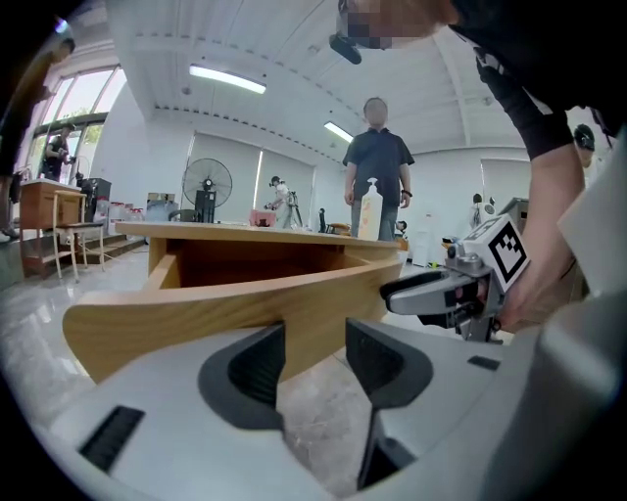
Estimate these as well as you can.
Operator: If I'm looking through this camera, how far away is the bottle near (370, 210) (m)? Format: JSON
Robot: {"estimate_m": 0.63}
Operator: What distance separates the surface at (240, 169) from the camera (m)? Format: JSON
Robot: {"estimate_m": 3.12}
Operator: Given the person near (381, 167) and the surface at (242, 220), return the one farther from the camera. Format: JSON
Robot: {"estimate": "surface at (242, 220)"}
